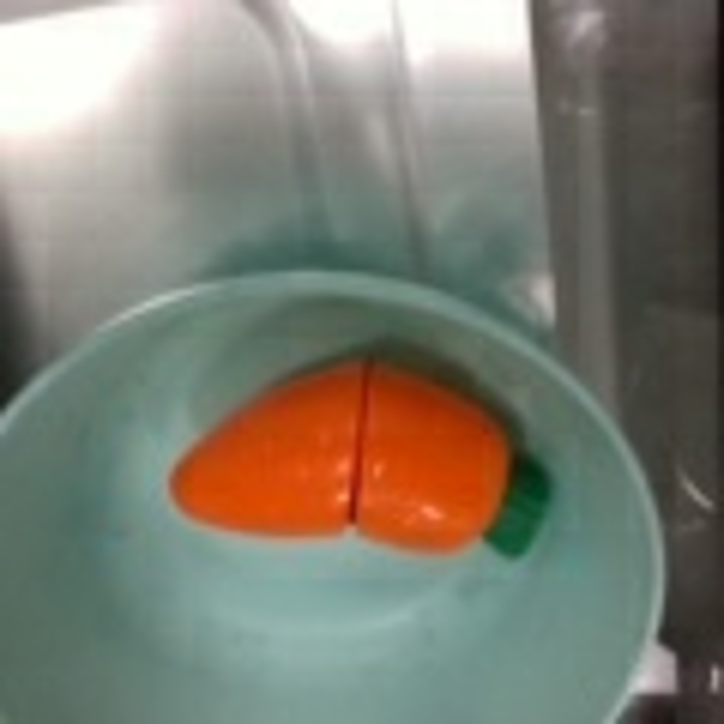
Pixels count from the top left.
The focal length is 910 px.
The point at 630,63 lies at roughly 0.190 metres from the camera.
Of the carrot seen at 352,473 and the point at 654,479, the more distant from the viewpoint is the point at 654,479.
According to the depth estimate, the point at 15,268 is 0.190 metres from the camera.
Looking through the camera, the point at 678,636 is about 0.236 metres away.
